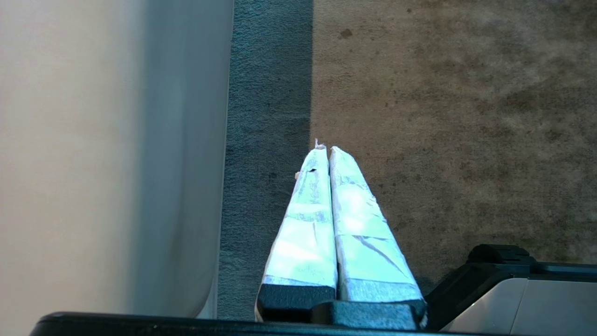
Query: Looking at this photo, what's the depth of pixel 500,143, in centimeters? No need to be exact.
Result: About 60cm
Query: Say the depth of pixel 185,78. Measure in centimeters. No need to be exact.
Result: About 25cm
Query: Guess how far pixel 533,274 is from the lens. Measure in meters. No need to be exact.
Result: About 0.34m
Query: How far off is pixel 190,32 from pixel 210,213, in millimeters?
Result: About 190mm
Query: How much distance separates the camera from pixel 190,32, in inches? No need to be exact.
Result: About 10in
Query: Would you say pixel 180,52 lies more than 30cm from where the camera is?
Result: Nope
